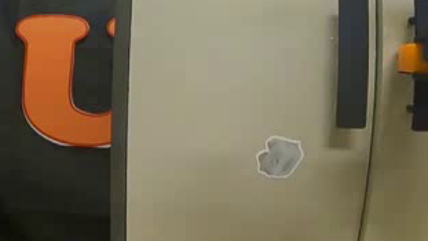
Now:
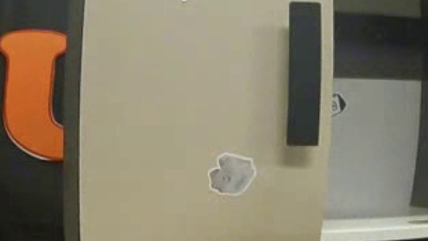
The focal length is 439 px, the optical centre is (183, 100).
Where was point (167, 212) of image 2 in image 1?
[216, 197]
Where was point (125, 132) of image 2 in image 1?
[176, 117]
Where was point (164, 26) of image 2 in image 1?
[215, 11]
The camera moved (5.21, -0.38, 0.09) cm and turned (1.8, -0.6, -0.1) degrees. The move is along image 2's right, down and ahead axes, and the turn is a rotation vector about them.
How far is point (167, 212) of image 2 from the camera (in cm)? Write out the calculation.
Same point in image 1: (216, 197)
Lens distortion: too large to triangulate
Depth ≈ 41.7 cm
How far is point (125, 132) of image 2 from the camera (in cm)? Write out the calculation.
Same point in image 1: (176, 117)
Lens distortion: too large to triangulate
Depth ≈ 41.4 cm
